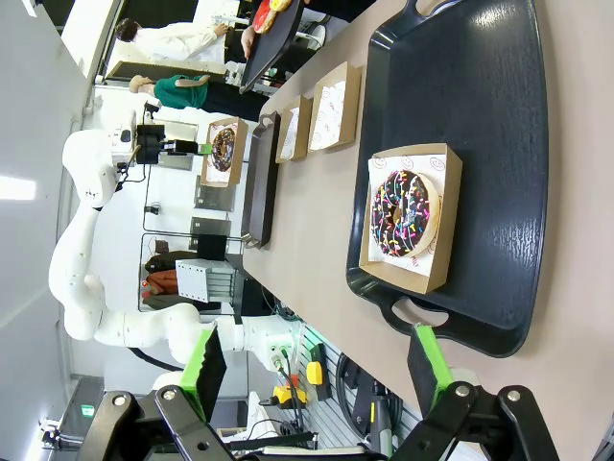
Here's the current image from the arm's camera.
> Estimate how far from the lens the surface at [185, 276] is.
I'd say 214 cm.
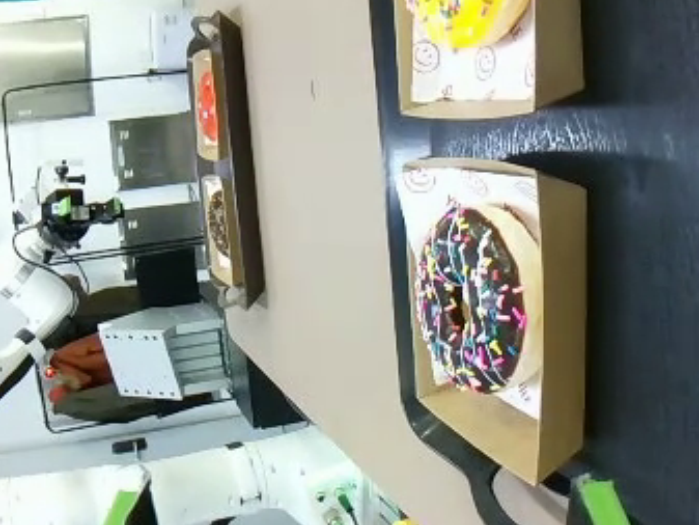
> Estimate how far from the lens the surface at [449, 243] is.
I'd say 37 cm.
